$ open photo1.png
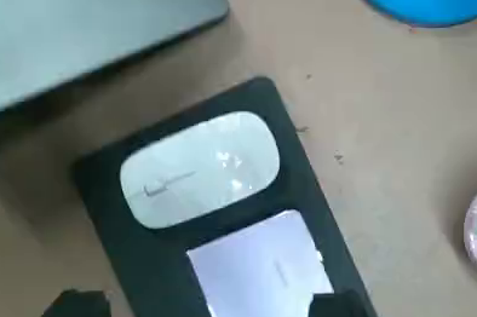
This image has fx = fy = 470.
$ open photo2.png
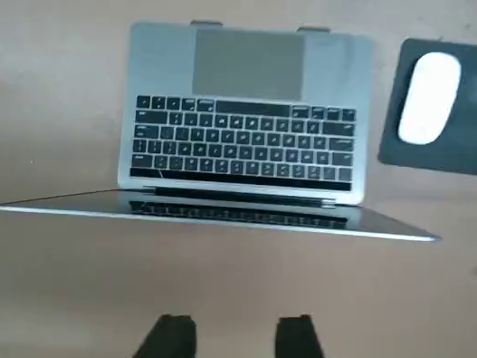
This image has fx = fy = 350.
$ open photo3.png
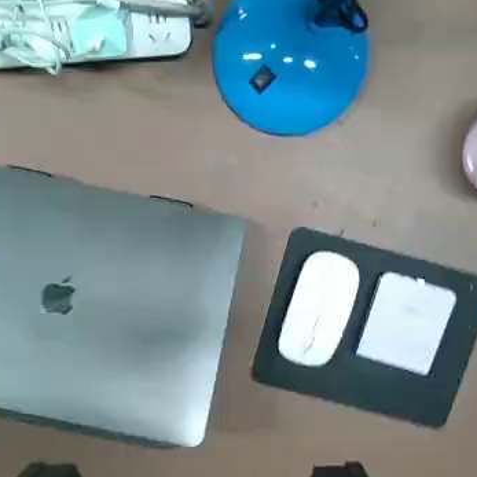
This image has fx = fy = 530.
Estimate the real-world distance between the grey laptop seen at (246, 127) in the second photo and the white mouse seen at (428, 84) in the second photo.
Around 244 mm, point to point.
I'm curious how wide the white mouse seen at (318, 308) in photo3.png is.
Roughly 58 mm.
